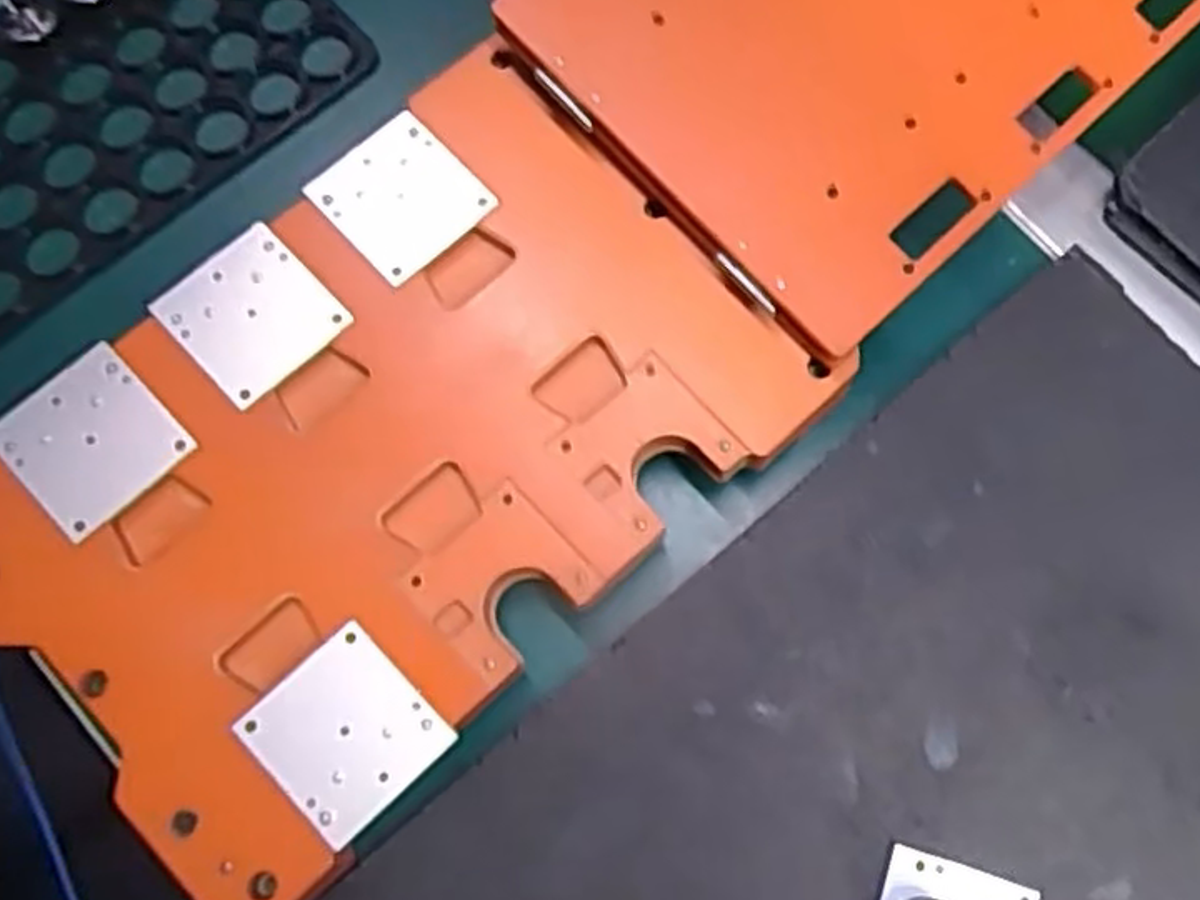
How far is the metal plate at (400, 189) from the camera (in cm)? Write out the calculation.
Endpoints: (356, 145), (452, 247)
Actual size ≈ 4.6 cm
Size in pixels = √((452 − 356)² + (247 − 145)²) = 140 px
Focal length ≈ 1080 px
Depth = focal length × actual size / size in pixels = 1080 × 4.6 / 140 = 35.5 cm
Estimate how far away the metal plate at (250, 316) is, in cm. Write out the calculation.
Endpoints: (203, 263), (300, 370)
Actual size ≈ 4.5 cm
Size in pixels = √((300 − 203)² + (370 − 263)²) = 144 px
Depth = focal length × actual size / size in pixels = 1080 × 4.5 / 144 = 33.8 cm
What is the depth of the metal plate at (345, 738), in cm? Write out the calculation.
Endpoints: (281, 791), (407, 677)
Actual size ≈ 4.8 cm
Size in pixels = √((407 − 281)² + (791 − 677)²) = 170 px
Depth = focal length × actual size / size in pixels = 1080 × 4.8 / 170 = 30.5 cm
